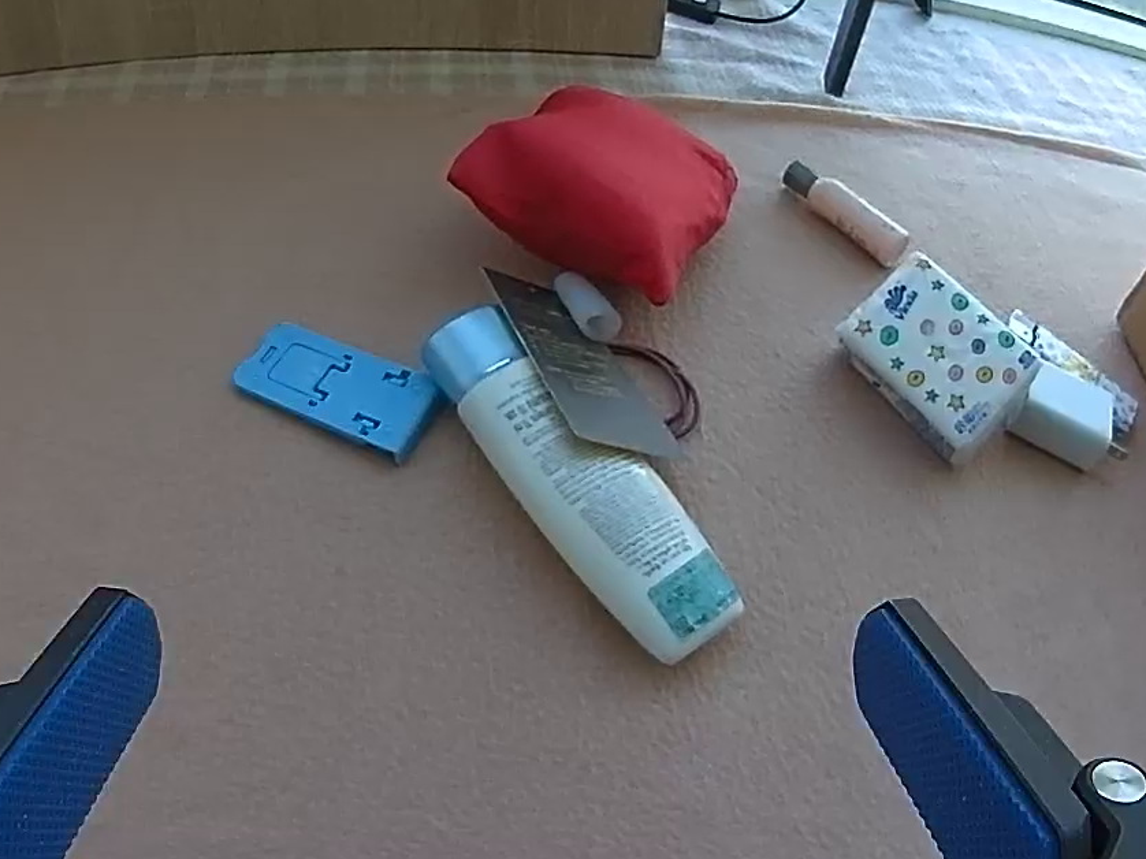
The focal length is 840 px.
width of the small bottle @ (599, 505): 4 cm
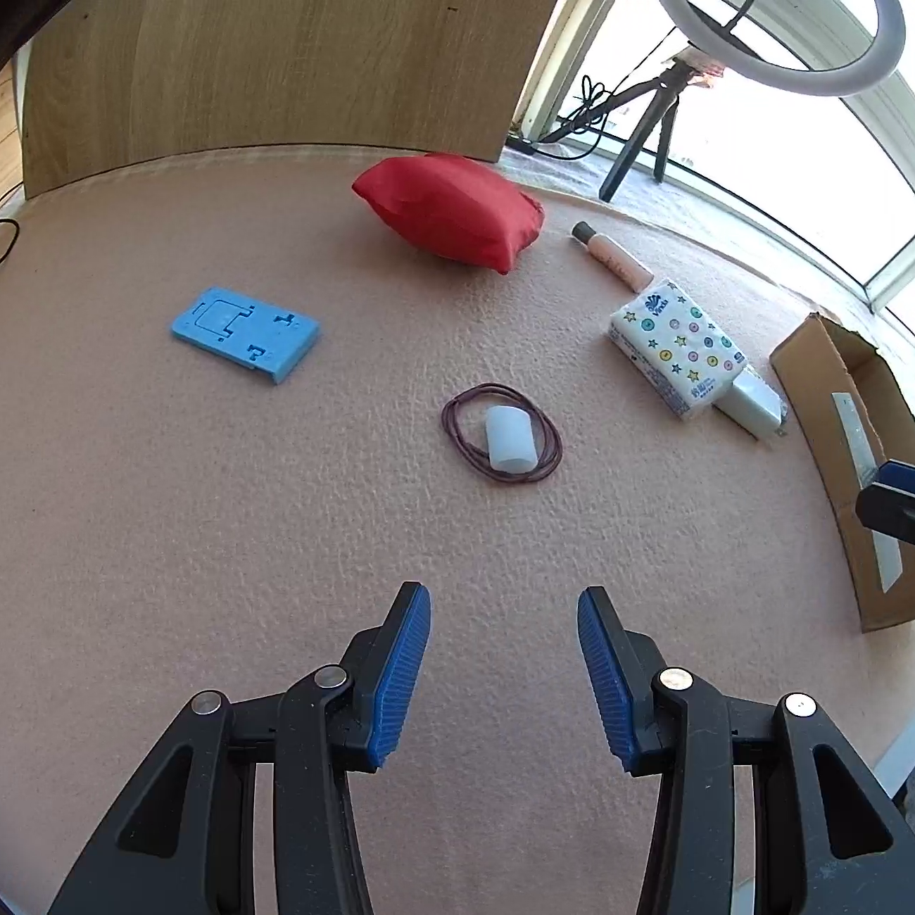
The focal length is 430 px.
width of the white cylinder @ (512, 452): 2 cm
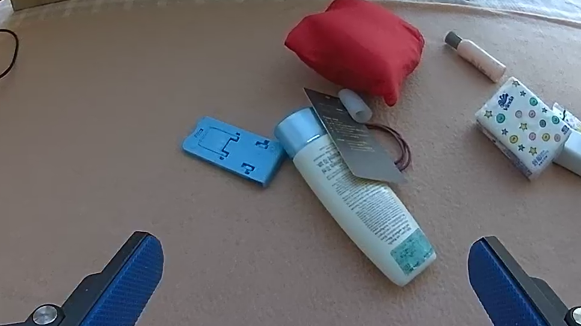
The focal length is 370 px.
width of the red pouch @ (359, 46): 10 cm
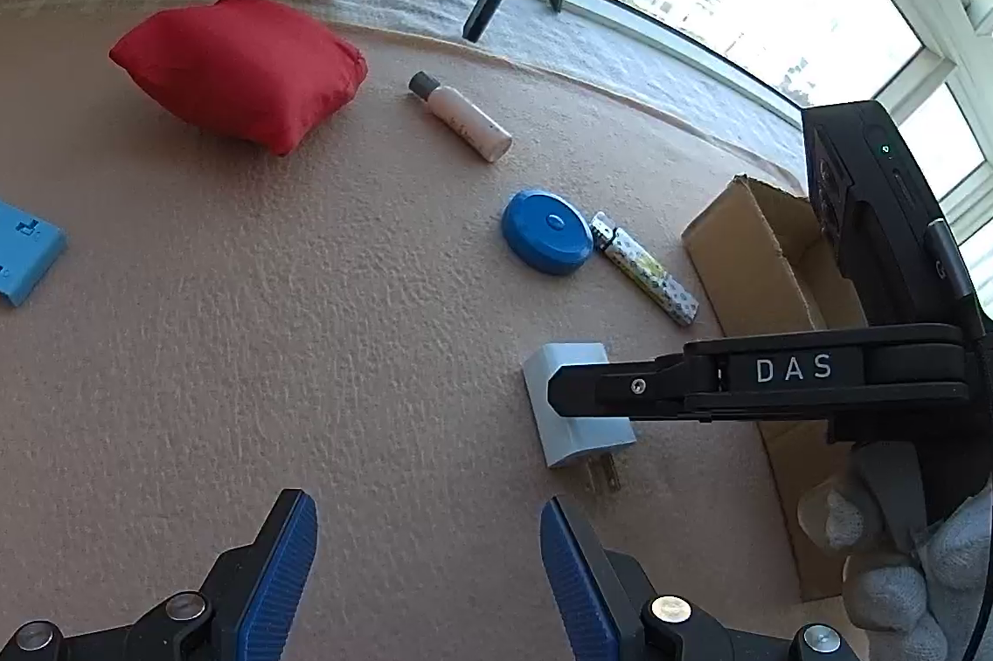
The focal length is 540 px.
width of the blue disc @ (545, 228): 5 cm
